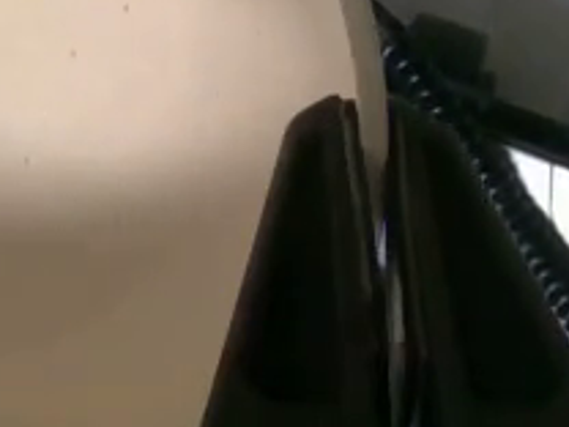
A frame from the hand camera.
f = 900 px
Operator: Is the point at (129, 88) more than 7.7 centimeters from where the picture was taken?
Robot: yes
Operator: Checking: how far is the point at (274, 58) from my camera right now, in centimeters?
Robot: about 14.0 centimeters
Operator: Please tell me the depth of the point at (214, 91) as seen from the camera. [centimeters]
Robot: about 15.2 centimeters
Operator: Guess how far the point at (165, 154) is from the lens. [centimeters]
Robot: about 16.2 centimeters
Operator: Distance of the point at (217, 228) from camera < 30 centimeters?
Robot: yes
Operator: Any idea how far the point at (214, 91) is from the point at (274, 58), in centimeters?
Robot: about 1.6 centimeters
